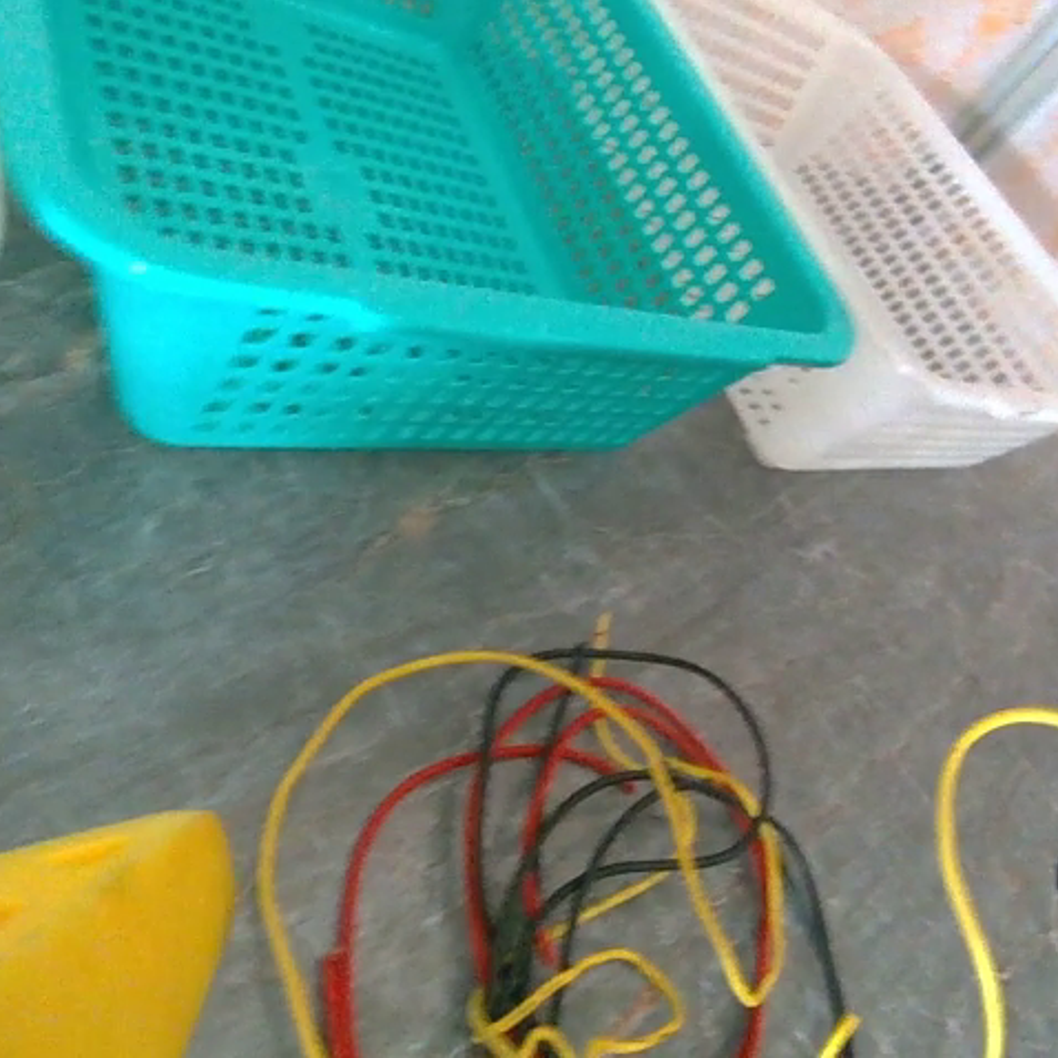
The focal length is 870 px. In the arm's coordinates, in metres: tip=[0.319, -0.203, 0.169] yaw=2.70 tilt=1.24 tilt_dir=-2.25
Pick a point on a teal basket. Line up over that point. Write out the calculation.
Teal basket: pixel (443, 222)
Where the gripper would land: below the image
Offset right in the image ≈ -0.014 m
Offset up in the image ≈ 0.332 m
Image right, in the arm's axes = (cos(yaw), sin(yaw)) = (cos(2.70), sin(2.70)) = (-0.904, 0.427)
Image up, in the arm's axes = (-sin(yaw), cos(yaw)) = (-0.427, -0.904)
Move = offset right × image right + offset up × image up = -0.014 × (-0.904, 0.427) + 0.332 × (-0.427, -0.904) = (-0.129, -0.306) m
Target = tip + move = (0.319, -0.203) + (-0.129, -0.306) = (0.190, -0.509) m
Distance to move = √((-0.129)² + (-0.306)²) = 0.332 m
Already lined up (within 0.02 m)? 0.332 ≥ 0.02, so no
